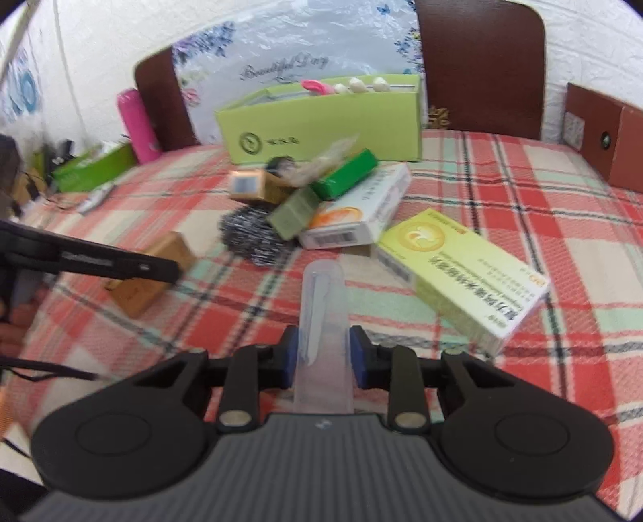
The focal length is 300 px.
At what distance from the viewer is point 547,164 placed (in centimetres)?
29.7

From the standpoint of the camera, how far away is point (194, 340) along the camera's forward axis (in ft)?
0.628

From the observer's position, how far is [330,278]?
0.165 metres

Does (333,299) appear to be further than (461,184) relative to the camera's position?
No

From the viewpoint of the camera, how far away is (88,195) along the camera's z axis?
1.761 feet

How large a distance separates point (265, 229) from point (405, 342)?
0.434ft

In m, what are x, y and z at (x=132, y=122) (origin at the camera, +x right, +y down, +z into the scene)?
(-0.443, -0.322, 0.545)

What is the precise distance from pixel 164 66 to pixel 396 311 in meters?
0.685

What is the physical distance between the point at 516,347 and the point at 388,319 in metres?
0.086

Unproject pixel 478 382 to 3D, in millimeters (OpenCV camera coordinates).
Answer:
(47, 36, 74)

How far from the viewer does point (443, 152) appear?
1.165 feet

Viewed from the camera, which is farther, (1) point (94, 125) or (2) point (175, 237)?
(1) point (94, 125)

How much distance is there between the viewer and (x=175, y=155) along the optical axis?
22.56 inches

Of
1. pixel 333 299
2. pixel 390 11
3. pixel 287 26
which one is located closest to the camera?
pixel 333 299

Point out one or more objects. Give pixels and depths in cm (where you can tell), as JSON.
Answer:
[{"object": "clear plastic case", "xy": [321, 321]}, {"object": "medicine boxes", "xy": [461, 273], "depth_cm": 17.7}]

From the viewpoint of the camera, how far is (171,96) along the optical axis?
54.2 cm

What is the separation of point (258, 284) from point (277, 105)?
0.245 m

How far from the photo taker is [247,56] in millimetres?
445
